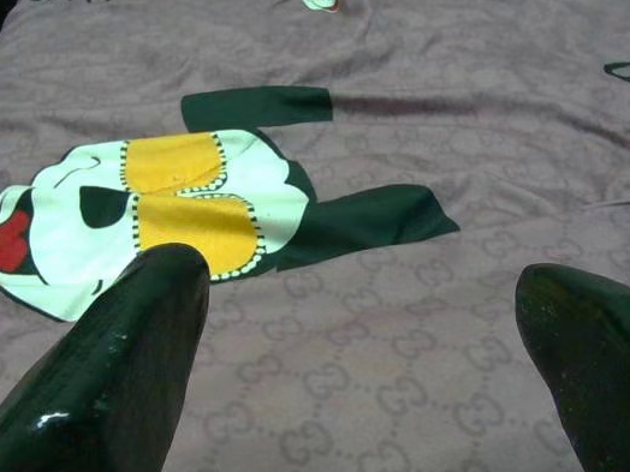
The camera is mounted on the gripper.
Query: Checking: how far is pixel column 556, row 459 from my camera right now, in centimetres?
Result: 14.8 cm.
Query: Does the gap between the lens and pixel column 367, row 114 exceed 70 cm?
Result: No.
Query: Please tell me the depth of pixel column 406, row 281 as seen from the camera. Measure in centimetres.
Result: Pixel column 406, row 281 sits about 21.0 cm away.
Query: Of the two, pixel column 362, row 364 and pixel column 185, row 215, which one is farther back?
Result: Pixel column 185, row 215, by depth.
